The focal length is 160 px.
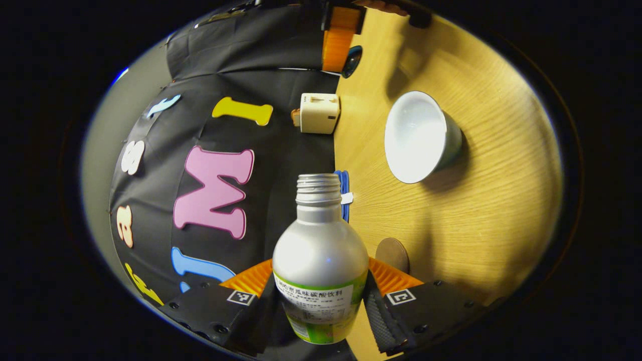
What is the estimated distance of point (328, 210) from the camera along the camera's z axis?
86mm

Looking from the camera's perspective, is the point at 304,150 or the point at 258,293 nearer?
the point at 258,293

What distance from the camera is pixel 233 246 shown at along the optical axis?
42.3 centimetres

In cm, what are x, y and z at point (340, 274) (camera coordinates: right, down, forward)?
(1.0, 5.3, 7.1)

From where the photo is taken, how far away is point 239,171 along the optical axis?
48.4 cm

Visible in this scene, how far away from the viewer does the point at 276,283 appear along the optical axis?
84 millimetres

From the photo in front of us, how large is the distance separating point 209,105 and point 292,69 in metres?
0.414

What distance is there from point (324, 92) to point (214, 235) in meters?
0.778

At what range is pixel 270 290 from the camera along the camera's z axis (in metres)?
0.074

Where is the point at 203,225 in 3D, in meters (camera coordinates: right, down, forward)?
(-0.385, 0.154, 0.408)

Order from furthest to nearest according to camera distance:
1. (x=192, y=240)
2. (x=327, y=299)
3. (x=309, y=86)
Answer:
(x=309, y=86), (x=192, y=240), (x=327, y=299)

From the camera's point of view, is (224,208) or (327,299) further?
(224,208)

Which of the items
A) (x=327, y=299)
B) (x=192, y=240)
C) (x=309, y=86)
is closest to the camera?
(x=327, y=299)

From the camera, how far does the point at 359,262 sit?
0.079m

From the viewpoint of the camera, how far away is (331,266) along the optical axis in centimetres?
7.1

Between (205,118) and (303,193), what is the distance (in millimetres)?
698

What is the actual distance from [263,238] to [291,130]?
46.3 cm

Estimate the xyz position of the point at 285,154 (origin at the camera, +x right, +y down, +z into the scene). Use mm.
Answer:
(-130, -127, 575)

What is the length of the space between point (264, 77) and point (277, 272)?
79.2cm

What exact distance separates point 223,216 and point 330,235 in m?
0.489

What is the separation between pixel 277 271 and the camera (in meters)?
0.080

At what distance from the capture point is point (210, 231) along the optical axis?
41.2 centimetres

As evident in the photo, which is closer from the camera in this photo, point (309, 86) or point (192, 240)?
point (192, 240)
